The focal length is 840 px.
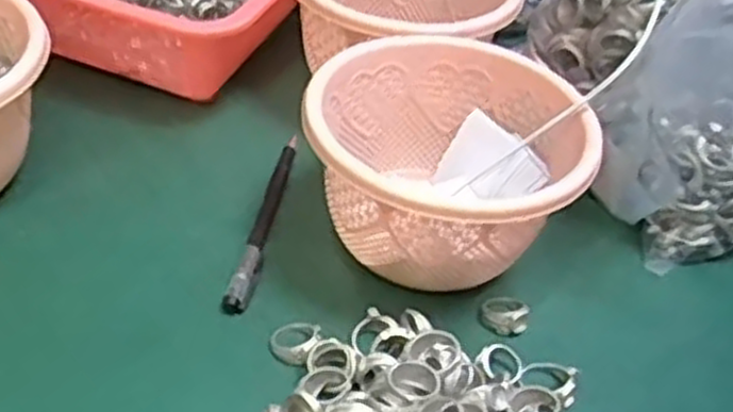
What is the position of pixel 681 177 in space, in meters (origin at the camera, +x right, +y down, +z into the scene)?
(0.177, -0.015, 0.488)

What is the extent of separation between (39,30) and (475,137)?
25.2 centimetres

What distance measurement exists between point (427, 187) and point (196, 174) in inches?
5.65

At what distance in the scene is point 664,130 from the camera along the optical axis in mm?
498

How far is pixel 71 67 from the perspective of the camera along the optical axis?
0.573 meters

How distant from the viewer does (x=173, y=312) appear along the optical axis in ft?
1.388

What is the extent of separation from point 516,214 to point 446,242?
0.041 meters

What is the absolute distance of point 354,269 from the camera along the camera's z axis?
18.16 inches

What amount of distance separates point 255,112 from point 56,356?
0.242 m

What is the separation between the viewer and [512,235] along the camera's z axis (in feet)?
1.388

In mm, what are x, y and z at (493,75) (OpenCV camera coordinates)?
(71, -73, 494)

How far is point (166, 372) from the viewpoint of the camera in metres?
0.395

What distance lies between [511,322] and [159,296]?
186 millimetres

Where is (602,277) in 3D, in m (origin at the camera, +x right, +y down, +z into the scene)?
(0.137, 0.043, 0.495)

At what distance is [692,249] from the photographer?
501 mm

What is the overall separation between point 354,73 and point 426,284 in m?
0.125

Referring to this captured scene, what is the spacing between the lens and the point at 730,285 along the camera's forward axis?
1.646 feet

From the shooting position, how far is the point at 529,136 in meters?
0.494
